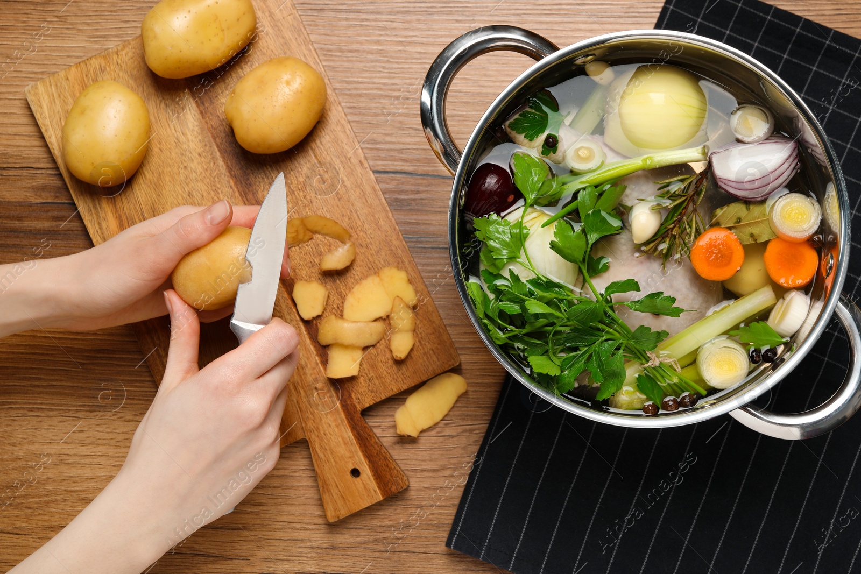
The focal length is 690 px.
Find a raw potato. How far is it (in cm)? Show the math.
Position in the image: (106, 134)
Opposite edges: (94, 184), (117, 82)
Size in the image = √((117 - 94)² + (184 - 82)²) = 105 px
Actual size ≈ 7.3 cm
Depth = focal length · actual size / size in the image = 690 · 7.3 / 105 = 48.0 cm
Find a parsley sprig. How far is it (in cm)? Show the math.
Position in the image: (556, 306)
Opposite edges: (513, 158), (658, 399)
Size in the image = √((658 - 513)² + (399 - 158)²) = 281 px
Actual size ≈ 17.0 cm
Depth = focal length · actual size / size in the image = 690 · 17.0 / 281 = 41.7 cm
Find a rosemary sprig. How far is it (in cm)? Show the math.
Position in the image: (678, 216)
Opposite edges: (663, 263), (694, 174)
Size in the image = √((694 - 663)² + (263 - 174)²) = 94 px
Actual size ≈ 5.9 cm
Depth = focal length · actual size / size in the image = 690 · 5.9 / 94 = 43.3 cm
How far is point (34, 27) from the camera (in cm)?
52.2
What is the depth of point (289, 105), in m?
0.478
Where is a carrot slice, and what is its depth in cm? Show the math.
Position in the image: (717, 254)
Opposite edges: (704, 278), (730, 231)
Size in the image = √((730 - 704)² + (278 - 231)²) = 54 px
Actual size ≈ 3.3 cm
Depth = focal length · actual size / size in the image = 690 · 3.3 / 54 = 42.2 cm
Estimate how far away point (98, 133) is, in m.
0.479
